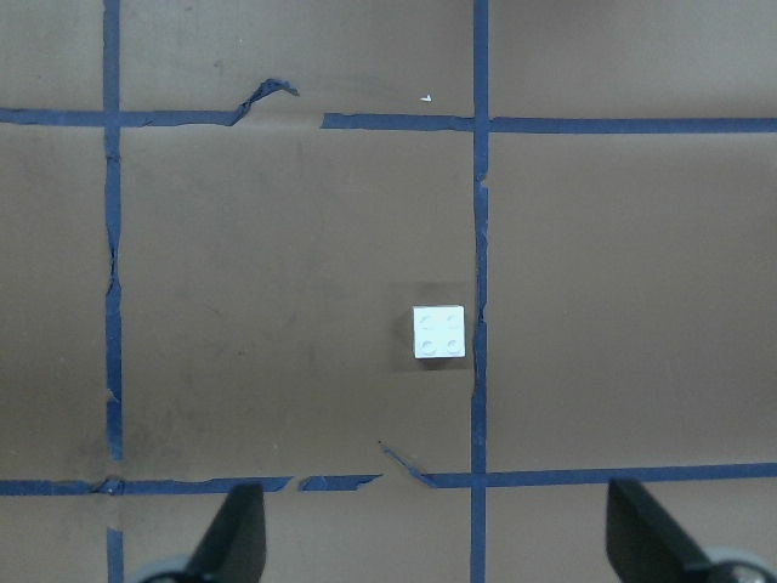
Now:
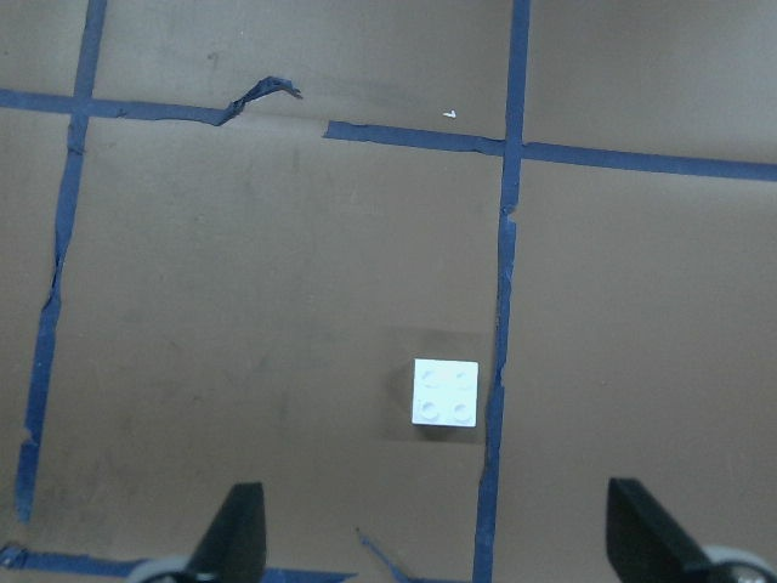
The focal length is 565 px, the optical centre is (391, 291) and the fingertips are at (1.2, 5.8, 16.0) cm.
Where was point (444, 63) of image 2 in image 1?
[418, 53]
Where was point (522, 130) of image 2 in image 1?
[488, 107]
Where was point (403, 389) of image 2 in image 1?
[406, 331]
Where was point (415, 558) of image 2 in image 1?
[426, 458]
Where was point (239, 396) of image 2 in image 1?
[275, 348]
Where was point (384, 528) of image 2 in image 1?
[400, 439]
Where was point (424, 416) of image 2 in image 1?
[424, 351]
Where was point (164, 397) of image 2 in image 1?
[215, 355]
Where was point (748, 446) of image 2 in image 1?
[683, 353]
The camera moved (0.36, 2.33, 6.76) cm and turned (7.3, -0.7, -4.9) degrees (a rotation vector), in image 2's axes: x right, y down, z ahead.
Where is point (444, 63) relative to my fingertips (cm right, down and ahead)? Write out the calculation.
Same point in image 1: (418, 53)
Lens distortion: small
Without the rotation = (418, 53) rotated by (-7.3, 0.7, 4.9) degrees = (440, 137)
Parallax in y = 137 − 63 = 74 px
Pixels from centre = 137 − 291 = -154 px
Depth = (focal length × move down − pixels from centre × move ahead) ÷ parallax = (565 × 2.33 − (-154) × 6.76) ÷ 74 = (1316.45 − (-1041.04)) ÷ 74 = 2357.49 ÷ 74 = 31.9 cm
Right of the camera = (x − centre x) × depth ÷ focal length = (444 − 391) × 31.9 ÷ 565 = 3.0 cm
Down from the camera = (y − centre y) × depth ÷ focal length = (63 − 291) × 31.9 ÷ 565 = -12.9 cm
From the fingertips = (right, down, depth) − fingertips = (3.0, -12.9, 31.9) − (1.2, 5.8, 16.0) = (1.8, -18.7, 15.9) cm
Would the fingertips close on that exact spot? no
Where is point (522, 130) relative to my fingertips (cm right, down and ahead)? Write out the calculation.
Same point in image 1: (488, 107)
Lens distortion: small
Without the rotation = (488, 107) rotated by (-7.3, 0.7, 4.9) degrees = (504, 192)
Parallax in y = 192 − 130 = 62 px
Pixels from centre = 192 − 291 = -99 px
Depth = (focal length × move down − pixels from centre × move ahead) ÷ parallax = (565 × 2.33 − (-99) × 6.76) ÷ 62 = (1316.45 − (-669.24)) ÷ 62 = 1985.69 ÷ 62 = 32.0 cm
Right of the camera = (x − centre x) × depth ÷ focal length = (522 − 391) × 32.0 ÷ 565 = 7.4 cm
Down from the camera = (y − centre y) × depth ÷ focal length = (130 − 291) × 32.0 ÷ 565 = -9.1 cm
From the fingertips = (right, down, depth) − fingertips = (7.4, -9.1, 32.0) − (1.2, 5.8, 16.0) = (6.2, -14.9, 16.0) cm
Would the fingertips close on that exact spot? no
